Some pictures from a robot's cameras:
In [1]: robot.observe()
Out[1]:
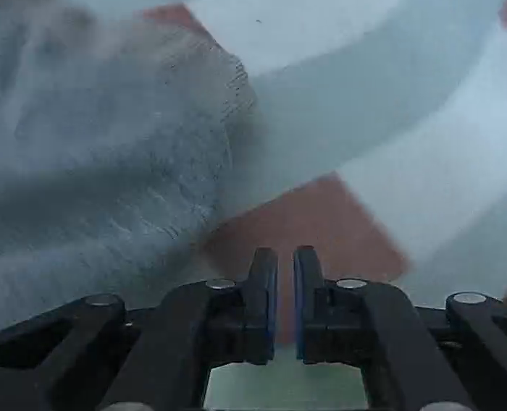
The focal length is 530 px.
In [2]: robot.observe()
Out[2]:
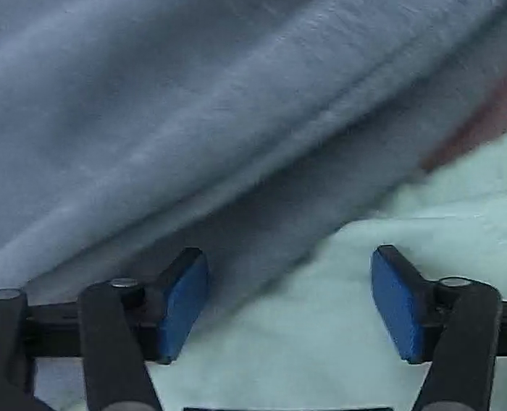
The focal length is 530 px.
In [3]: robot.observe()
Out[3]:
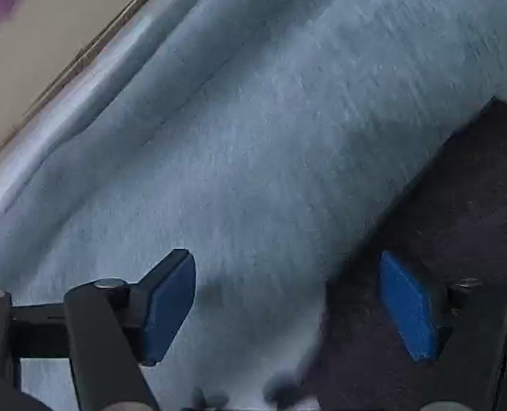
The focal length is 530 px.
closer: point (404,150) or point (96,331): Point (96,331).
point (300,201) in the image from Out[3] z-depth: 146 mm.
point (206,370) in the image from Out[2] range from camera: 164 mm.
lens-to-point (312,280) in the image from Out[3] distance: 148 mm.
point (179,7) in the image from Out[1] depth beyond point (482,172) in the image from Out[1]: 42 mm.
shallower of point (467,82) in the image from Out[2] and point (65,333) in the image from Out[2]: Point (65,333) in the image from Out[2].
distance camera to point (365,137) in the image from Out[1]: 248 mm.
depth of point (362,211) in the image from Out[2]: 171 mm.
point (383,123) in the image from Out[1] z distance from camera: 254 mm.
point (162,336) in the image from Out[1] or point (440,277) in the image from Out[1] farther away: Point (440,277) in the image from Out[1].
